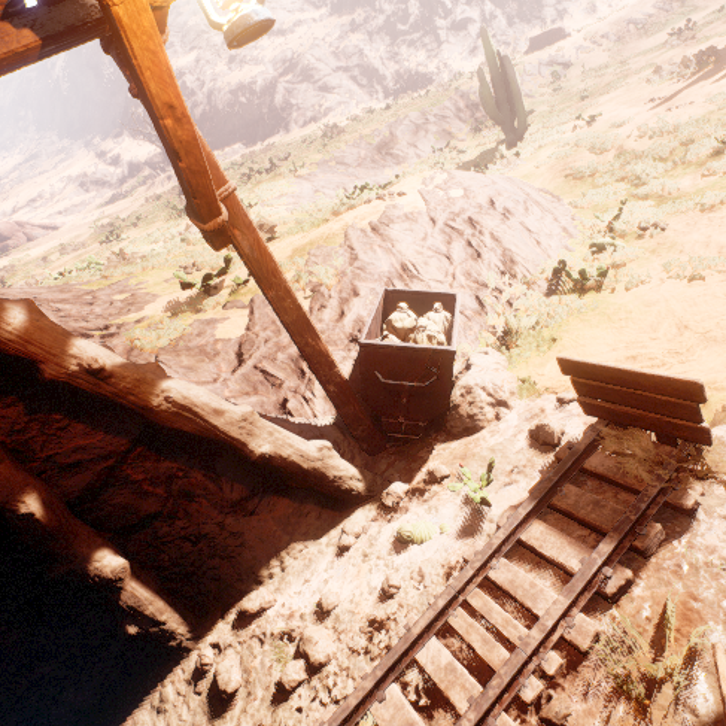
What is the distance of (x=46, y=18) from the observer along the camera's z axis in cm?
300

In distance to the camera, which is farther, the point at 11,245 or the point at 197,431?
the point at 11,245

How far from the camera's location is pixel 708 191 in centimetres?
775

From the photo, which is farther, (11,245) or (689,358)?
(11,245)

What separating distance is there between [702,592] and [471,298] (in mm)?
5075

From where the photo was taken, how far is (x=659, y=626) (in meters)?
2.70

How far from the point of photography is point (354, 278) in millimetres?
7328

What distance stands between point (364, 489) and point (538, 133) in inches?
708

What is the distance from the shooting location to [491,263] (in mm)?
7661

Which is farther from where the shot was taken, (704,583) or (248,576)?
(248,576)

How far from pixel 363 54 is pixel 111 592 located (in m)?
53.3

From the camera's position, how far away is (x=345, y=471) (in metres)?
4.83

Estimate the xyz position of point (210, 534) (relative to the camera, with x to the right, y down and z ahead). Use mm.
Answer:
(-1399, 1607, 4557)

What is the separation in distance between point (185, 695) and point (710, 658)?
4028mm

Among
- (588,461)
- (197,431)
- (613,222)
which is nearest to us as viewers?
(588,461)

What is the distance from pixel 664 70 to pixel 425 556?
19959 mm

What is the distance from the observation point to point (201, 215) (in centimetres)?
392

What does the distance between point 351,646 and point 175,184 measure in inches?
1825

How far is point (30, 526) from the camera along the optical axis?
368 centimetres

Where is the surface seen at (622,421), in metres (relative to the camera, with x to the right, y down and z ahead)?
(2.15, 0.48, 3.75)

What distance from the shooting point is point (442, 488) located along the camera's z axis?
15.0ft

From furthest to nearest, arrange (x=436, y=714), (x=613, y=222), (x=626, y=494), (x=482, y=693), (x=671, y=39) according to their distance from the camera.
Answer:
(x=671, y=39)
(x=613, y=222)
(x=626, y=494)
(x=436, y=714)
(x=482, y=693)

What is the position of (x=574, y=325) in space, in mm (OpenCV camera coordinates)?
(2916, -507, 6321)
